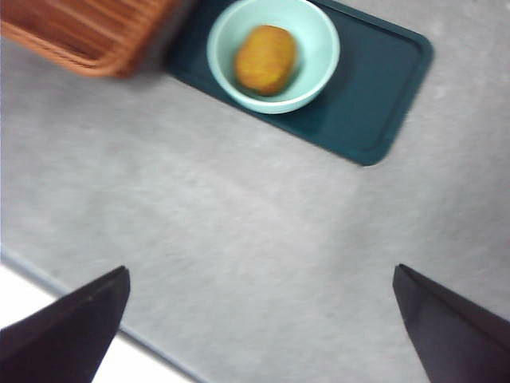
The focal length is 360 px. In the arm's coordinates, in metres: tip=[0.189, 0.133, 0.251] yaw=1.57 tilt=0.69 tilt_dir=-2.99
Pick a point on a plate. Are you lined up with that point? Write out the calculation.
Plate: pixel (374, 103)
Spot straight below the gripper: (289, 294)
Offset right in the picture ≈ 0.093 m
Offset up in the picture ≈ 0.196 m
Picture right, in the arm's axes = (cos(yaw), sin(yaw)) = (cos(1.57), sin(1.57)) = (0.001, 1.000)
Picture up, in the arm's axes = (-sin(yaw), cos(yaw)) = (-1.000, 0.001)
Move = offset right · picture right + offset up · picture up = 0.093 · (0.001, 1.000) + 0.196 · (-1.000, 0.001) = (-0.196, 0.093) m
Goal = tip + move = (0.189, 0.133) + (-0.196, 0.093) = (-0.007, 0.226) m
Distance to move = √((-0.196)² + 0.093²) = 0.217 m
Lined up (within 0.02 m)? 0.217 ≥ 0.02, so no
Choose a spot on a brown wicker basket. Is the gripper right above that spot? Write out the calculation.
Brown wicker basket: pixel (88, 33)
Spot straight below the gripper: (289, 294)
Offset right in the picture ≈ -0.229 m
Offset up in the picture ≈ 0.288 m
Picture right, in the arm's axes = (cos(yaw), sin(yaw)) = (cos(1.57), sin(1.57)) = (0.001, 1.000)
Picture up, in the arm's axes = (-sin(yaw), cos(yaw)) = (-1.000, 0.001)
Move = offset right · picture right + offset up · picture up = -0.229 · (0.001, 1.000) + 0.288 · (-1.000, 0.001) = (-0.288, -0.229) m
Goal = tip + move = (0.189, 0.133) + (-0.288, -0.229) = (-0.099, -0.096) m
Distance to move = √((-0.288)² + (-0.229)²) = 0.368 m
Lined up (within 0.02 m)? 0.368 ≥ 0.02, so no
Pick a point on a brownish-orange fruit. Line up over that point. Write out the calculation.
Brownish-orange fruit: pixel (265, 59)
Spot straight below the gripper: (289, 294)
Offset right in the picture ≈ -0.019 m
Offset up in the picture ≈ 0.220 m
Picture right, in the arm's axes = (cos(yaw), sin(yaw)) = (cos(1.57), sin(1.57)) = (0.001, 1.000)
Picture up, in the arm's axes = (-sin(yaw), cos(yaw)) = (-1.000, 0.001)
Move = offset right · picture right + offset up · picture up = -0.019 · (0.001, 1.000) + 0.220 · (-1.000, 0.001) = (-0.220, -0.019) m
Goal = tip + move = (0.189, 0.133) + (-0.220, -0.019) = (-0.031, 0.114) m
Distance to move = √((-0.220)² + (-0.019)²) = 0.221 m
Lined up to begin with (within 0.02 m)? 0.221 ≥ 0.02, so no
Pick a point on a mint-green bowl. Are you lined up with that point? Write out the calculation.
Mint-green bowl: pixel (319, 39)
Spot straight below the gripper: (289, 294)
Offset right in the picture ≈ 0.035 m
Offset up in the picture ≈ 0.244 m
Picture right, in the arm's axes = (cos(yaw), sin(yaw)) = (cos(1.57), sin(1.57)) = (0.001, 1.000)
Picture up, in the arm's axes = (-sin(yaw), cos(yaw)) = (-1.000, 0.001)
Move = offset right · picture right + offset up · picture up = 0.035 · (0.001, 1.000) + 0.244 · (-1.000, 0.001) = (-0.244, 0.035) m
Goal = tip + move = (0.189, 0.133) + (-0.244, 0.035) = (-0.055, 0.168) m
Distance to move = √((-0.244)² + 0.035²) = 0.246 m
Lined up (within 0.02 m)? 0.246 ≥ 0.02, so no
